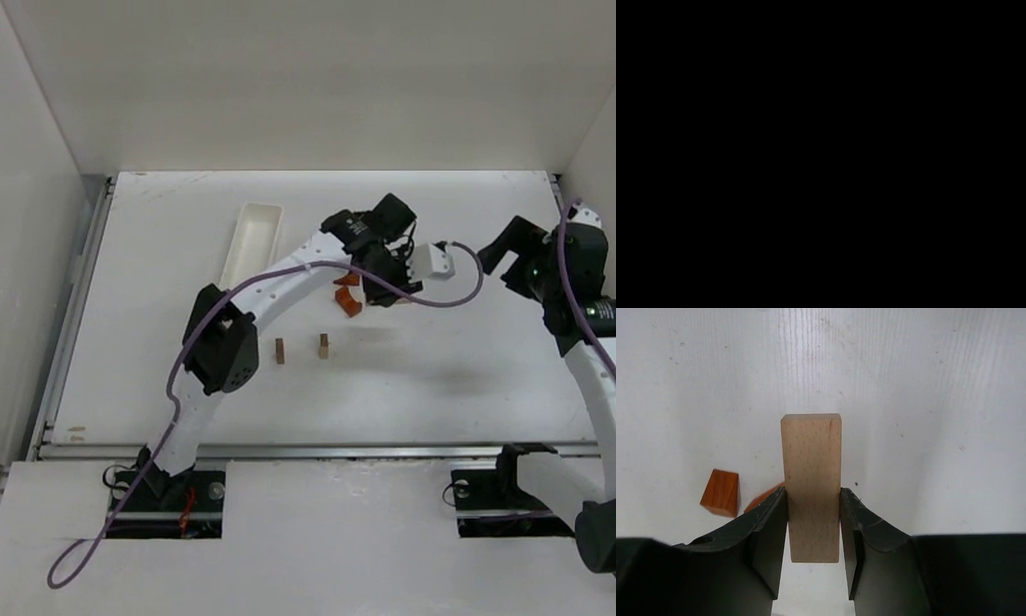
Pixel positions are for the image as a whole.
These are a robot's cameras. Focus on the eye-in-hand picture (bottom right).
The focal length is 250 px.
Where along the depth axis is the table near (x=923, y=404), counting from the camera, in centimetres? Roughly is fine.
Approx. 24 centimetres
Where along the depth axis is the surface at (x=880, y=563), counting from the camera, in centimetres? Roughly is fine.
Approx. 5 centimetres
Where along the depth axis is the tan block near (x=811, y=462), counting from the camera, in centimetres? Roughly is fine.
Approx. 13 centimetres
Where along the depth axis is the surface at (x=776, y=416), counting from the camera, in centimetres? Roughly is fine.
Approx. 25 centimetres
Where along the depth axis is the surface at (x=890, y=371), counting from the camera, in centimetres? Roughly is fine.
Approx. 23 centimetres
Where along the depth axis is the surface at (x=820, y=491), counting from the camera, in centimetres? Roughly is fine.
Approx. 14 centimetres
